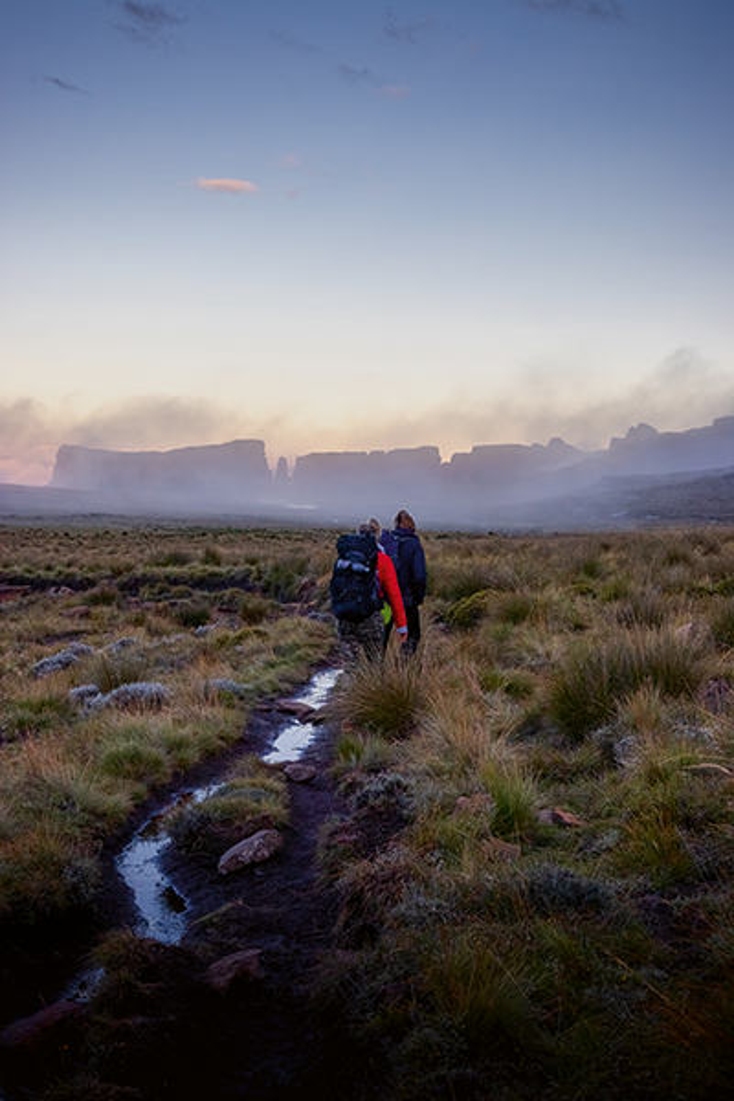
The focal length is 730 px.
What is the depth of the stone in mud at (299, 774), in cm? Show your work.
Edges: (282, 771), (316, 771)
Real span ≈ 32.9 cm
Span in pixels = 316 − 282 = 34 px
Depth = focal length × real span / span in pixels = 730 × 32.9 / 34 = 706.4 cm
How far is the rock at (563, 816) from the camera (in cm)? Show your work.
Edges: (537, 816), (583, 823)
Real span ≈ 30.8 cm
Span in pixels = √((583 − 537)² + (823 − 816)²) = 47 px
Depth = focal length × real span / span in pixels = 730 × 30.8 / 47 = 478.4 cm
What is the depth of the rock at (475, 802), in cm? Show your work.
Edges: (454, 804), (492, 802)
Real span ≈ 26.0 cm
Span in pixels = √((492 − 454)² + (804 − 802)²) = 38 px
Depth = focal length × real span / span in pixels = 730 × 26.0 / 38 = 499.5 cm
